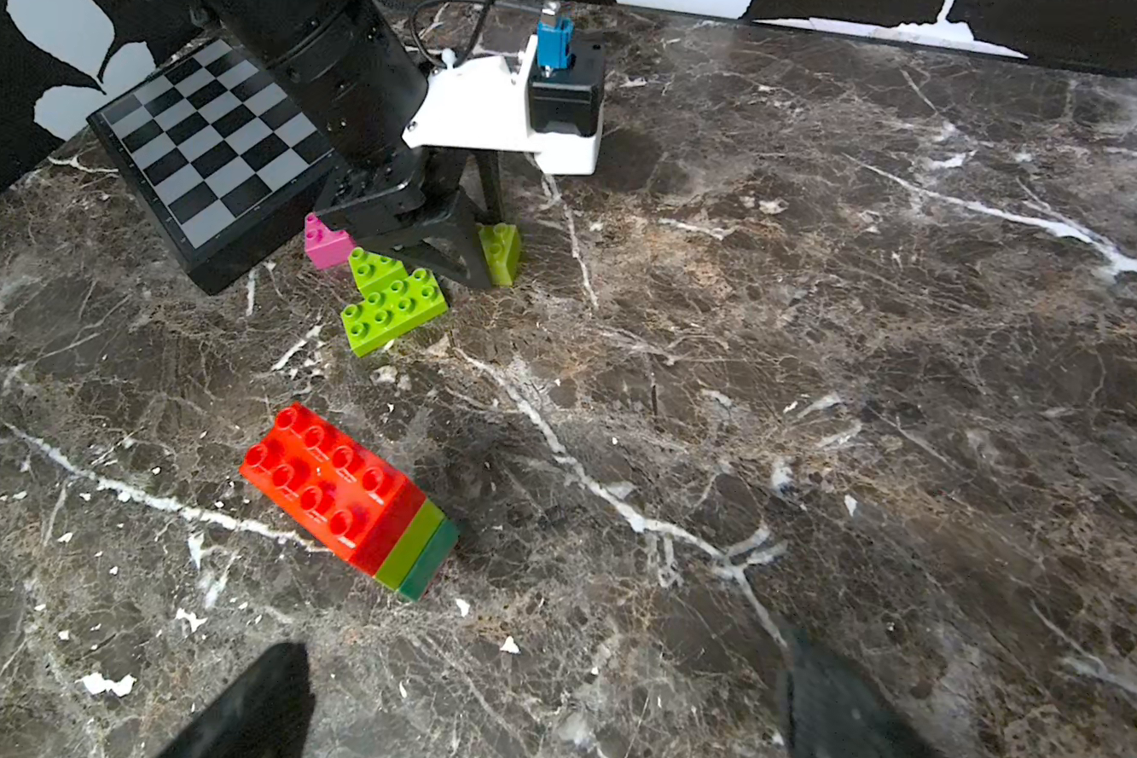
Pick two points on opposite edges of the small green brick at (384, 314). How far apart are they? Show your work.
Real size: about 6.4 cm
Opposite edges: (346, 335), (439, 286)
Size in pixels = sqrt((439 - 346)^2 + (335 - 286)^2) = 105 px
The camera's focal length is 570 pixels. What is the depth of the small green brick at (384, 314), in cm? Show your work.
Depth = focal length * real size / size in pixels = 570 * 6.4 / 105 = 34.7 cm
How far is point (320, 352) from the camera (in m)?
0.367
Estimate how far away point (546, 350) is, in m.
0.334
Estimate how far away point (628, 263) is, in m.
0.356
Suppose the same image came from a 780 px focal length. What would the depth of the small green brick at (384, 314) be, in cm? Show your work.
Depth = focal length * real size / size in pixels = 780 * 6.4 / 105 = 47.5 cm
